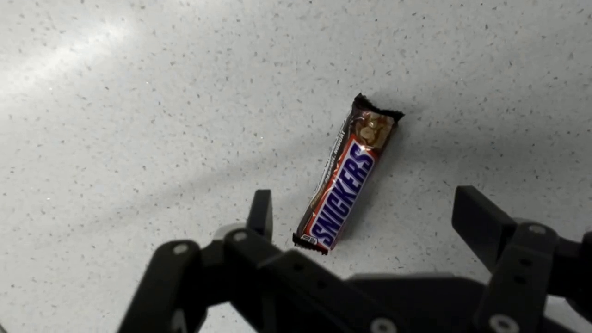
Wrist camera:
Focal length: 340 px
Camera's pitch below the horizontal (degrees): 71°
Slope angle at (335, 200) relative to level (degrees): 5°
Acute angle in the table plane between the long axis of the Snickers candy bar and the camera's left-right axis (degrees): 67°
